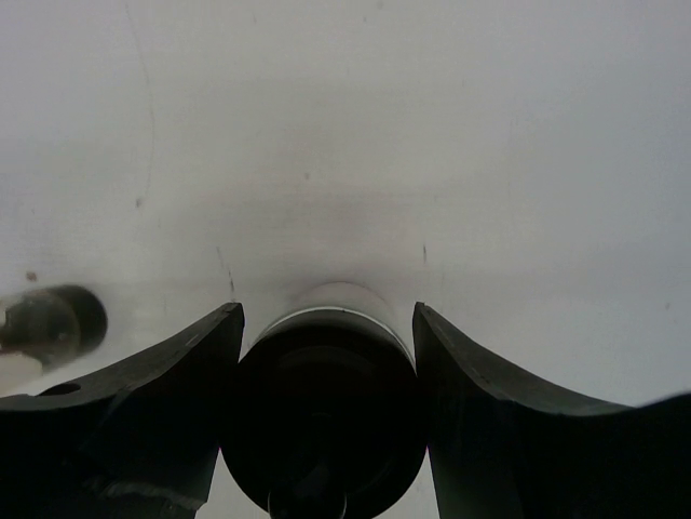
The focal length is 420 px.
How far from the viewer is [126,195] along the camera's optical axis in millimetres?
226

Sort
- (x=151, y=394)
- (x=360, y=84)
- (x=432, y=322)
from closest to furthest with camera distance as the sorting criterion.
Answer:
1. (x=151, y=394)
2. (x=432, y=322)
3. (x=360, y=84)

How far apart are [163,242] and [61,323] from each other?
62 mm

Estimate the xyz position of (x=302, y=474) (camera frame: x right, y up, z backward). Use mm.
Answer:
(-9, -44, -88)

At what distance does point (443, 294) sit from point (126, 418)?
0.183m

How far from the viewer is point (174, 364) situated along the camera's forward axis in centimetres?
8.8

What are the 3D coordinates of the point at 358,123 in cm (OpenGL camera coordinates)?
(0.7, 7.5, -22.2)

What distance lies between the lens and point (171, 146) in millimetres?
224

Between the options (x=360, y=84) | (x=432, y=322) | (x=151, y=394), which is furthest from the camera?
(x=360, y=84)

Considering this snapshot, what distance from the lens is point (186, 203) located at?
0.226 metres

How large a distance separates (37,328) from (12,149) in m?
0.104

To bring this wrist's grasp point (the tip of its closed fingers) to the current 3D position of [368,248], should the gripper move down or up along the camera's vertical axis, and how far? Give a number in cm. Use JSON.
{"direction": "up", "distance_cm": 2.6}

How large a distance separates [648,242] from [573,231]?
0.041 m

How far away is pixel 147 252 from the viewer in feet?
0.750

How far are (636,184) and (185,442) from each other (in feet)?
0.804

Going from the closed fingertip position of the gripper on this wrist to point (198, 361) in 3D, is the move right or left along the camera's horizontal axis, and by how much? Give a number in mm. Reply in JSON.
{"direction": "left", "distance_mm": 29}

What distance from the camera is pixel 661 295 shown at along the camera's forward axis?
227 millimetres

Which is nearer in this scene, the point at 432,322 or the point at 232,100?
the point at 432,322

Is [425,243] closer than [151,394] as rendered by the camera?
No

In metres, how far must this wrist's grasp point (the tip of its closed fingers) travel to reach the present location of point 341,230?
0.085

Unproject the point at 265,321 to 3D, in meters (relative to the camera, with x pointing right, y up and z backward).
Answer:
(-0.044, -0.030, -0.231)

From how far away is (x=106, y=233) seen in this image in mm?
228

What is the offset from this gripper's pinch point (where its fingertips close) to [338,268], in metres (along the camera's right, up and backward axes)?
(0.002, 0.015, -0.079)

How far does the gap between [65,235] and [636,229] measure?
0.309m

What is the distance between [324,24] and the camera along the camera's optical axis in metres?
0.218

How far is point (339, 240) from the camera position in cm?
22.7

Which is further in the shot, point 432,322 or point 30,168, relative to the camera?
point 30,168
